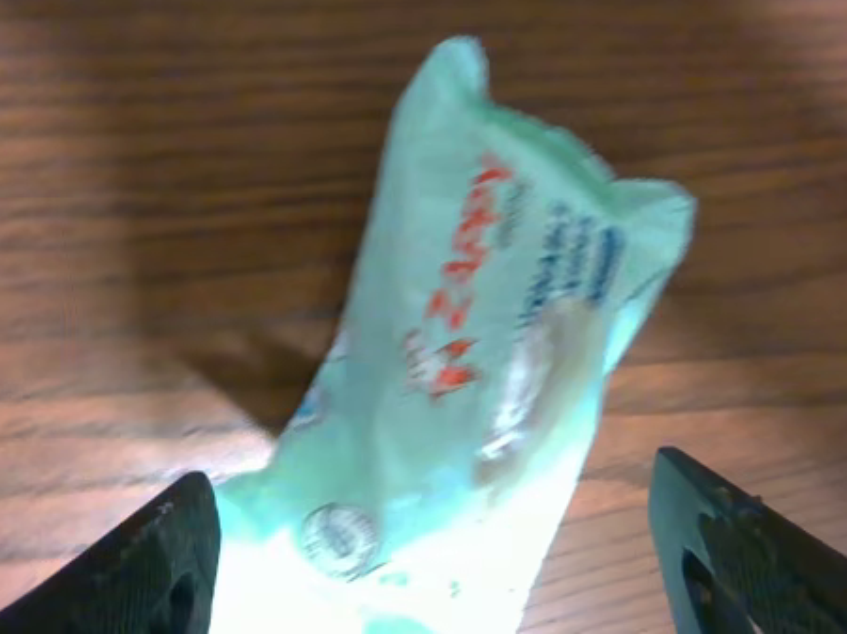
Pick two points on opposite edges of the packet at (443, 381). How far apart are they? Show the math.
Real size ≈ 5.5 cm
Edges: (339, 333), (586, 449)
Apparent size = √((586 − 339)² + (449 − 333)²) = 273 px
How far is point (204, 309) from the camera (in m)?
0.136
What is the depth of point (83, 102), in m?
0.129
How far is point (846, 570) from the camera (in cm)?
6.0
